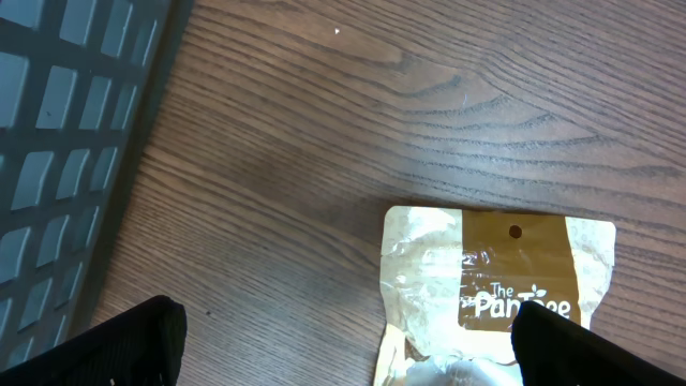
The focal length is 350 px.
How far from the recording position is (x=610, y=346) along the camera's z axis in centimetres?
6.8

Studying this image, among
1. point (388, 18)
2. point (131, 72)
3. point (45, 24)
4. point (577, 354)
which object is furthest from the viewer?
point (388, 18)

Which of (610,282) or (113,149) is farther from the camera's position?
(610,282)

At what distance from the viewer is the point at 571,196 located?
223 millimetres

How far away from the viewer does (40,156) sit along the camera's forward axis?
0.473ft

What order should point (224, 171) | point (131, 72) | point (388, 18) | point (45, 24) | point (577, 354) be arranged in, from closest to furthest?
1. point (577, 354)
2. point (45, 24)
3. point (131, 72)
4. point (388, 18)
5. point (224, 171)

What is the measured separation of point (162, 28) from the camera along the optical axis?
0.19 meters

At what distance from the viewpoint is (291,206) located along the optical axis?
0.784 ft

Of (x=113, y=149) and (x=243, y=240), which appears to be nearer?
(x=113, y=149)

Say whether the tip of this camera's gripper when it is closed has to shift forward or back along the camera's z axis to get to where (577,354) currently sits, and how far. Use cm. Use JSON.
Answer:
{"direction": "back", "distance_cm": 2.5}

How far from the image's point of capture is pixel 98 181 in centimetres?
19.1

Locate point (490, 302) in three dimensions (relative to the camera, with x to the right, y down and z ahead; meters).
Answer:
(0.080, 0.060, 0.190)

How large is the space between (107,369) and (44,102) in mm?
120

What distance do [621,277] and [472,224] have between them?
0.394 feet

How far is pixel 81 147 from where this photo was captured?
0.17 meters

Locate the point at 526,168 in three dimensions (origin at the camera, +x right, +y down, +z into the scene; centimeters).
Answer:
(11.8, -1.6, 22.3)

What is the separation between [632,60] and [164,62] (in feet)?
0.97

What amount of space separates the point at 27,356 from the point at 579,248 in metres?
0.32

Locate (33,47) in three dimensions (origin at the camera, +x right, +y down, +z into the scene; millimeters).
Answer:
(-111, -52, 123)

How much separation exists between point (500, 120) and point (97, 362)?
0.23 metres

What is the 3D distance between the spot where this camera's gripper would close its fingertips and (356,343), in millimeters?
168

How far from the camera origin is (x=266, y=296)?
24.8 centimetres

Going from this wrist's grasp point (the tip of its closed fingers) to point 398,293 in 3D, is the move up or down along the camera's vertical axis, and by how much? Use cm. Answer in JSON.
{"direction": "down", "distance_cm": 2.1}

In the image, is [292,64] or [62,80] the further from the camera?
[292,64]

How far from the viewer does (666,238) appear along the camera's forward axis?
0.22 metres

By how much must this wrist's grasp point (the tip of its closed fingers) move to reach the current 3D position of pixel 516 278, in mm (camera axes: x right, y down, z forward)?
(96, 13, 95)

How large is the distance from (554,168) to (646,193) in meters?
0.06
